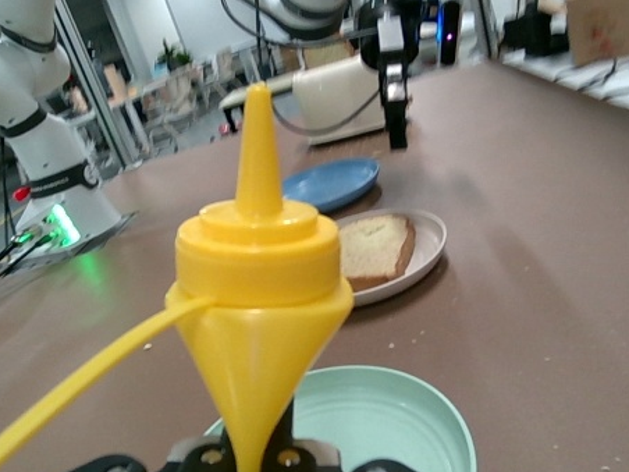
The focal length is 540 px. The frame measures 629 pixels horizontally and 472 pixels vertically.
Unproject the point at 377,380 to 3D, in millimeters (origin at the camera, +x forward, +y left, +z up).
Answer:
(399, -46, -106)

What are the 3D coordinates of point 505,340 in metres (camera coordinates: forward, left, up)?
(0.430, -0.151, -0.082)

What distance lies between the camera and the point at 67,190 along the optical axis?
1.017m

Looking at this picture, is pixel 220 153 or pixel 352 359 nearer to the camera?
pixel 352 359

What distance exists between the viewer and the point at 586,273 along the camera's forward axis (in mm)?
479

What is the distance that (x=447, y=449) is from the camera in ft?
1.103

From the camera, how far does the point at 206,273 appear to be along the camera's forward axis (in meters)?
0.107

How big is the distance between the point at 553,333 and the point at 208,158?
1.177 m

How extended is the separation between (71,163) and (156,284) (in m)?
0.423

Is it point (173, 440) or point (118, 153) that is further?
point (118, 153)

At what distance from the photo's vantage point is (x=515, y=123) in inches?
36.66

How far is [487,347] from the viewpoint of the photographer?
1.410 ft

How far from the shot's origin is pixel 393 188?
0.817 m

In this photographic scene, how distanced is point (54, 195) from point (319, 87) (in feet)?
1.876

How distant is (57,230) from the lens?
1.015 metres

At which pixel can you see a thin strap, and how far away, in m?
[85, 376], 0.082 m

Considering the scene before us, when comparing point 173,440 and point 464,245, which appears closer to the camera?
point 173,440

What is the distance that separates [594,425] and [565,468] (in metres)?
0.039
